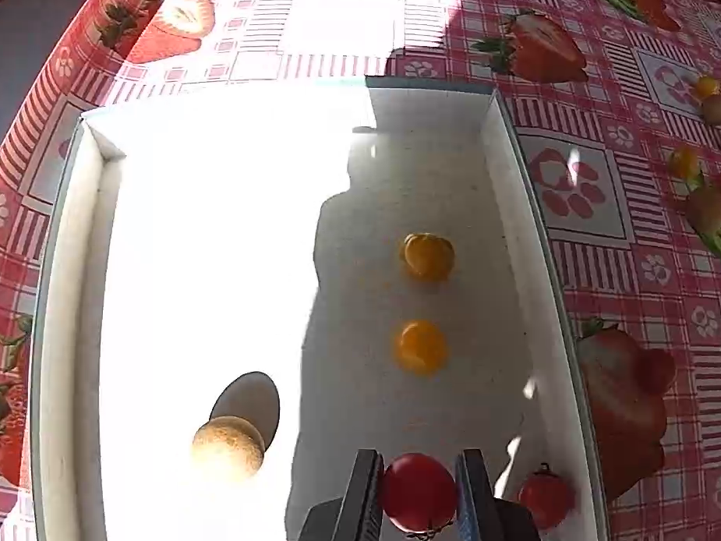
Operator: If the white tray at (230, 228) were pushed to the red cherry tomato at (416, 489), would it move closer to the viewer or farther from the viewer?
Robot: Closer
Operator: Where the white tray at (230, 228) is the reference, is the red cherry tomato at (416, 489) right or left of it in the photo?
Robot: Right
Operator: Suppose the fingers open to 0.03 metres. Is the red cherry tomato at (416, 489) narrow enough to slip between them?
Robot: Yes
Operator: Taking the round tan-brown fruit at (226, 450) as the fixed target, in which direction, right or left, must the red cherry tomato at (416, 489) travel within the frame?
Robot: Left
Operator: To reach the red cherry tomato at (416, 489), which vertical direction in the picture must the white tray at (230, 228) travel?
Robot: Down
Operator: To get the white tray at (230, 228) onto the round tan-brown fruit at (226, 450), is the required image direction down or up?
Robot: Down
